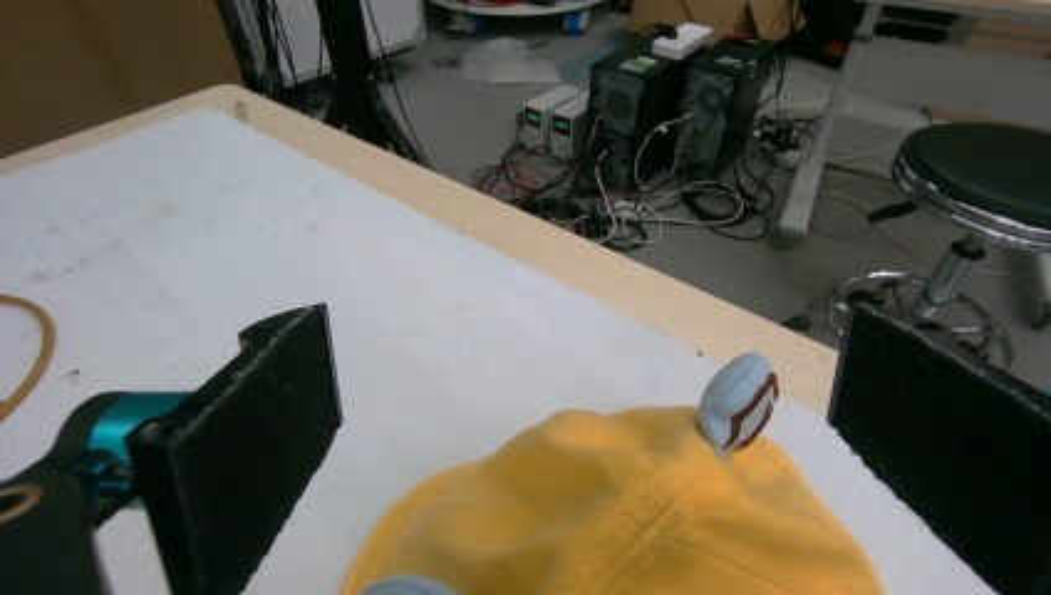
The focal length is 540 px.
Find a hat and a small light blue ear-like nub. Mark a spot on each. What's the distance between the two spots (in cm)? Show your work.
Hat: at (608, 506), depth ≈ 12.7 cm
Small light blue ear-like nub: at (739, 397), depth ≈ 15.1 cm
Offset across the image ≈ 4.6 cm
Depth offset = 15.1 - 12.7 = 2.4 cm
Straight-line distance = √(offset across the image² + depth offset²) = √(4.6² + 2.4²) = 5.2 cm
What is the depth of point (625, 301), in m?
0.383
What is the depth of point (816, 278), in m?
1.359
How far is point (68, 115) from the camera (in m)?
1.556
